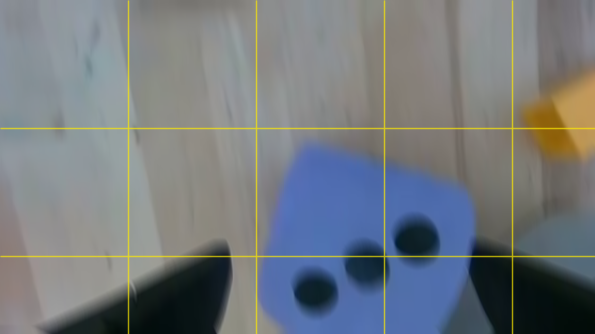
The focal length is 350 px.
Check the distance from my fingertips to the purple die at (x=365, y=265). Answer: around 2.3 centimetres
